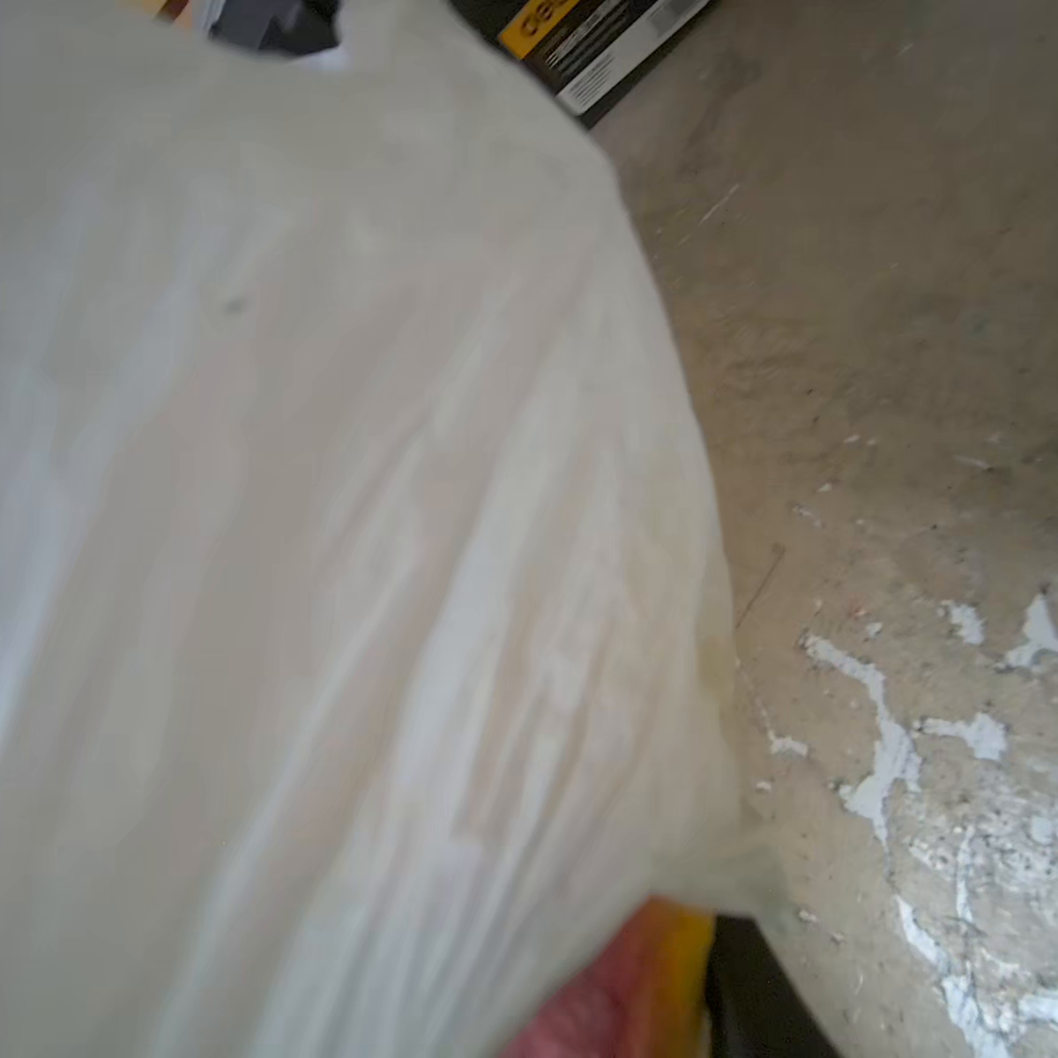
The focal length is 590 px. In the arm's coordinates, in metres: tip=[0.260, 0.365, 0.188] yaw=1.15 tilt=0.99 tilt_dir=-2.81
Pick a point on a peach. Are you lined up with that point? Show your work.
Peach: at (617, 988)
Going straight down, the gripper lands at: (894, 749)
Gap right in the image: about 0.025 m, after correcting for the viewing angle (in raw pixels, the point is left of the landing spot)
Gap up in the image: about -0.004 m
Image right, in the arm's axes = (cos(yaw), sin(yaw)) = (cos(1.15), sin(1.15)) = (0.408, 0.913)
Image up, in the arm's axes = (-sin(yaw), cos(yaw)) = (-0.913, 0.408)
Move = gap right * image right + gap up * image up = 0.025 * (0.408, 0.913) + (-0.004) * (-0.913, 0.408) = (0.014, 0.021) m
Target = tip + move = (0.260, 0.365) + (0.014, 0.021) = (0.274, 0.386) m
Distance to move = sqrt(0.014^2 + 0.021^2) = 0.025 m
Lined up (within 0.02 m)? 0.025 >= 0.02, so no
